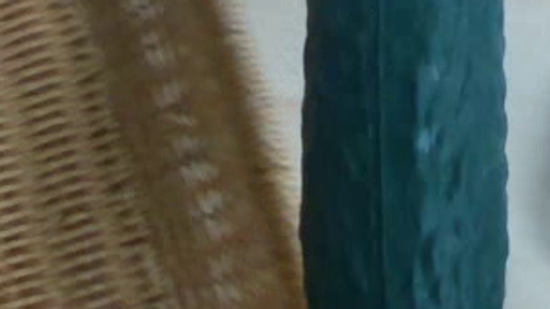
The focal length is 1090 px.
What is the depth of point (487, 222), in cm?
15.9
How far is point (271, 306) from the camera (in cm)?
33.6
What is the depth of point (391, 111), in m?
0.156
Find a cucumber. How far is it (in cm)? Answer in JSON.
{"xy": [403, 148], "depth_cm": 15.5}
